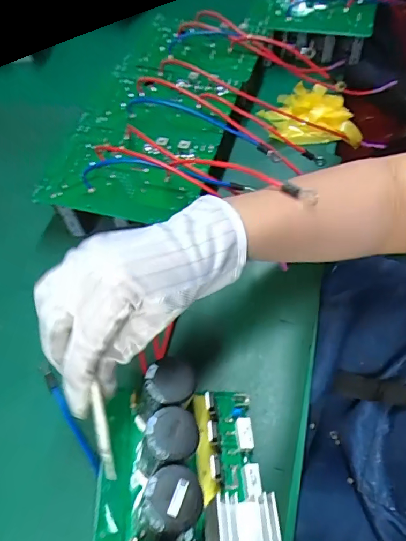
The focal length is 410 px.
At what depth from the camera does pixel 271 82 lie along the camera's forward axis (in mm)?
526

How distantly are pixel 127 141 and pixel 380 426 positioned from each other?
0.395m

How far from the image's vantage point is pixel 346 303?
0.449 meters

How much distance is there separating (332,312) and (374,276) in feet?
0.279

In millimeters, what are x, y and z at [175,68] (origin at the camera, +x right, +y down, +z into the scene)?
(-31, -231, 470)

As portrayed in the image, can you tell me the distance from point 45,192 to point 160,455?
273 millimetres

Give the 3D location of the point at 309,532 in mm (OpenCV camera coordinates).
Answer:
(99, 242, 380)

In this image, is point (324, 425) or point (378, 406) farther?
point (324, 425)

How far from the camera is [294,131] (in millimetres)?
492

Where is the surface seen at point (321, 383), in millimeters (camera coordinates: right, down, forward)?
(111, 106, 387)

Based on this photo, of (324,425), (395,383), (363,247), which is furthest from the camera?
(324,425)

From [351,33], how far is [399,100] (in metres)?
0.397

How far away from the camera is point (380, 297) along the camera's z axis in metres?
0.466

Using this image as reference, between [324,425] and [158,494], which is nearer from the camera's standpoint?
[158,494]

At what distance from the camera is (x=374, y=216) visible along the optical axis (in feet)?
1.121

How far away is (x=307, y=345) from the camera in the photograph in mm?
365

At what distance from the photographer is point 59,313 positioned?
0.245 metres

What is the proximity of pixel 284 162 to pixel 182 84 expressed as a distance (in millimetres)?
148

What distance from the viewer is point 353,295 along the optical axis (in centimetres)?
45.7

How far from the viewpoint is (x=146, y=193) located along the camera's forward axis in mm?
392

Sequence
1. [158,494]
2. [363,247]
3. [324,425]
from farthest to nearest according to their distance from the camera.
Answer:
[324,425]
[363,247]
[158,494]

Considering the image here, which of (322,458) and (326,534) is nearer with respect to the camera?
(326,534)

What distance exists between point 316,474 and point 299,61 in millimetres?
461
